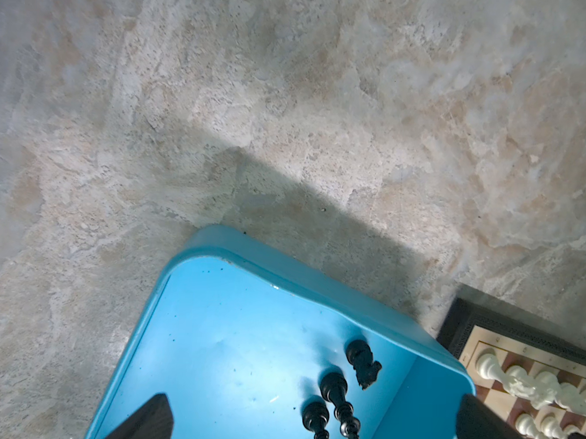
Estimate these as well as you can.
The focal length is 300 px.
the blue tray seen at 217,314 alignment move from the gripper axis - Left by 6 centimeters and down by 4 centimeters.
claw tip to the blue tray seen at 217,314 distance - 11 centimeters.
